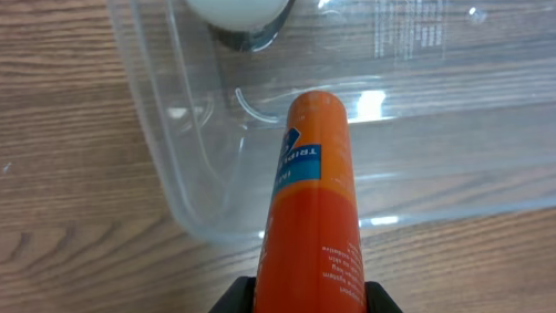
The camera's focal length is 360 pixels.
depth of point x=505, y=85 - 21.6 centimeters
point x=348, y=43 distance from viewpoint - 20.7 centimeters
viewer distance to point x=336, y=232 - 8.8 centimeters
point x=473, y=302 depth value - 28.7 centimeters
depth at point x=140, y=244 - 26.0 centimeters
